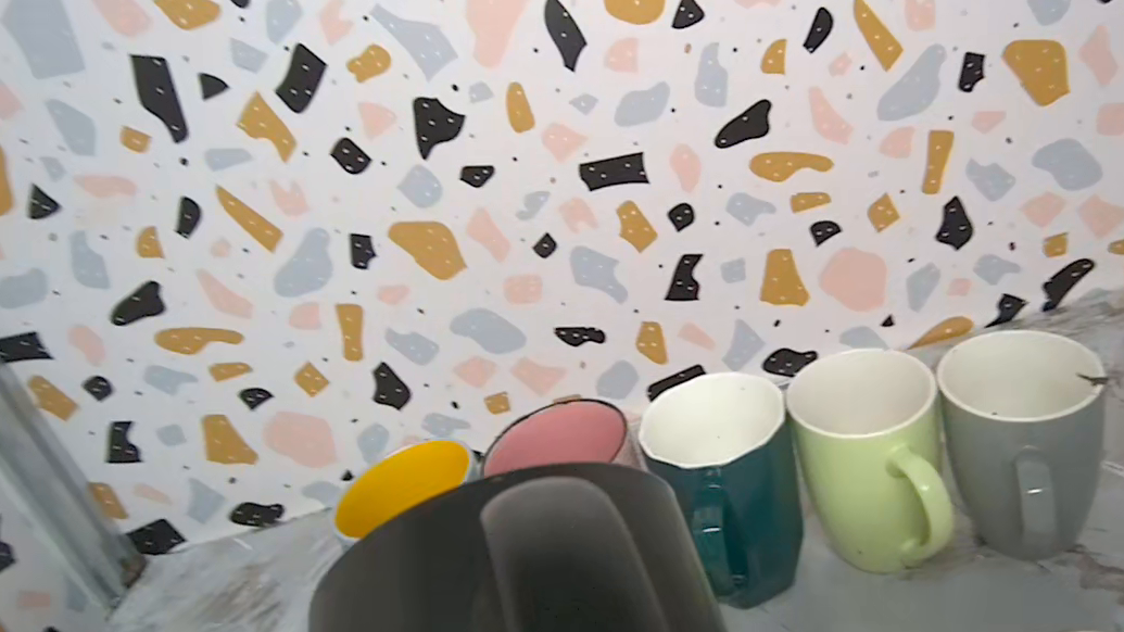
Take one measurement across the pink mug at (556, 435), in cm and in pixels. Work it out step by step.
Physical size ≈ 8.4 cm
Opposite edges: (494, 439), (630, 431)
Apparent size = √((630 - 494)² + (439 - 431)²) = 136 px
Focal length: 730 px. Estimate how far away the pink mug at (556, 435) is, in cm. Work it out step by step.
Depth = focal length · physical size / apparent size = 730 · 8.4 / 136 = 45.1 cm
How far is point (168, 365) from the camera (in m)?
0.61
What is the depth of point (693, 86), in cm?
56.4
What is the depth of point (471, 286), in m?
0.61
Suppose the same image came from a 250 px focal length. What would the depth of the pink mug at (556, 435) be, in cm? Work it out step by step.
Depth = focal length · physical size / apparent size = 250 · 8.4 / 136 = 15.4 cm
